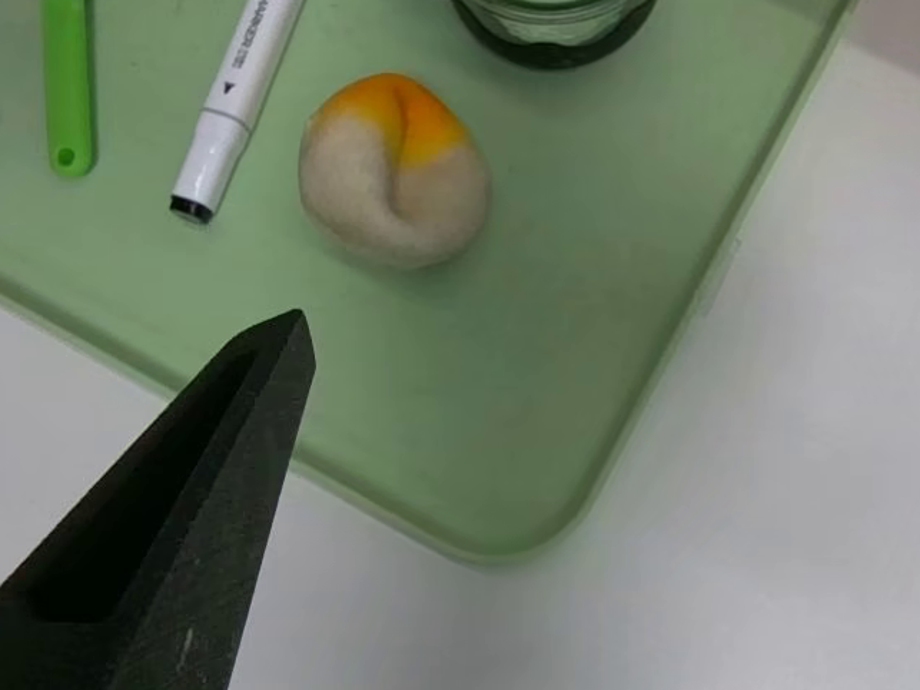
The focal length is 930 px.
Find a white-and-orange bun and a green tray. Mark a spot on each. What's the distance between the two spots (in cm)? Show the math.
White-and-orange bun: at (394, 168), depth ≈ 28.9 cm
Green tray: at (490, 354), depth ≈ 31.7 cm
Difference in the image plane ≈ 6.3 cm
Depth difference = 31.7 - 28.9 = 2.8 cm
Straight-line distance = √(difference in the image plane² + depth difference²) = √(6.3² + 2.8²) = 6.9 cm
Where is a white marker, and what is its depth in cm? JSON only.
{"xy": [235, 99], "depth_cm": 31.8}
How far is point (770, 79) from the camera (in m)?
0.333
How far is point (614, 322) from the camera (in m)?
0.318
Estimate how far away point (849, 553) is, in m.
0.305
